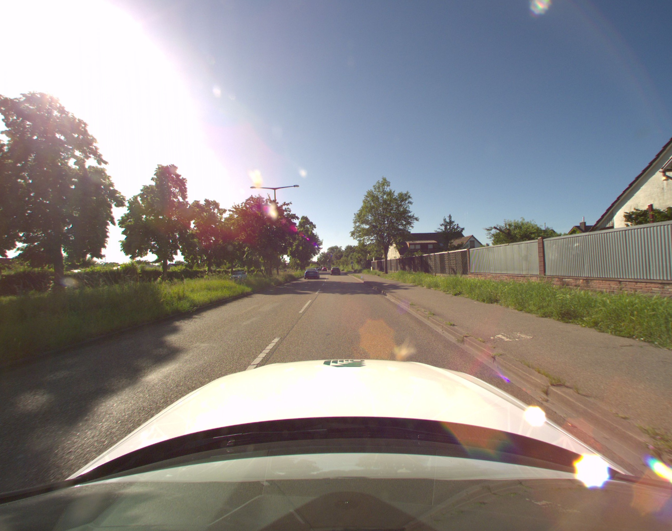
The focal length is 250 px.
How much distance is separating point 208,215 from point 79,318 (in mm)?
40097

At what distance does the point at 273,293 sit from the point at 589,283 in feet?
47.0

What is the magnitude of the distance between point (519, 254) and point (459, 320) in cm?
877

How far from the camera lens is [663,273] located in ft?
22.6

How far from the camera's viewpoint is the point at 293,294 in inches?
556

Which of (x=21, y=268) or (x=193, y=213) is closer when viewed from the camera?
(x=21, y=268)

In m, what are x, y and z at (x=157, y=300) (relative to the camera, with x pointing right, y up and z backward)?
(-5.83, -1.16, -7.99)

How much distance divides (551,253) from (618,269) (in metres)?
2.58

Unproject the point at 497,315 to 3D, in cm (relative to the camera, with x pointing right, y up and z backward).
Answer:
(398, -130, -637)

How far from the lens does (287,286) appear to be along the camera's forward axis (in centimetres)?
2079

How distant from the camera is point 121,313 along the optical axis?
662 centimetres

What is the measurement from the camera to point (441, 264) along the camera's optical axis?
21.9 m

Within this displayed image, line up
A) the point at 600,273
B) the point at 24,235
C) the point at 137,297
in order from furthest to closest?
the point at 24,235
the point at 600,273
the point at 137,297

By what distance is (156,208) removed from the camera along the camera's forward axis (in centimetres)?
2946

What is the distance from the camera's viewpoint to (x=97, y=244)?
20706 mm

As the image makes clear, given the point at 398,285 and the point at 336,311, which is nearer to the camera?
the point at 336,311

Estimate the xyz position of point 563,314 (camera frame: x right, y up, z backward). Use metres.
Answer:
(5.01, -1.11, -5.66)

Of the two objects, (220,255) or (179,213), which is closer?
(179,213)

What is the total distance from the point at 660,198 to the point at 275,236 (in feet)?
77.7

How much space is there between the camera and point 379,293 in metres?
14.0

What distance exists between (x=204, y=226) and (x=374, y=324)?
4315cm

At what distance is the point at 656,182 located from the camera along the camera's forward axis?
1133 centimetres

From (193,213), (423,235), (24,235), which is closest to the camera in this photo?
(24,235)
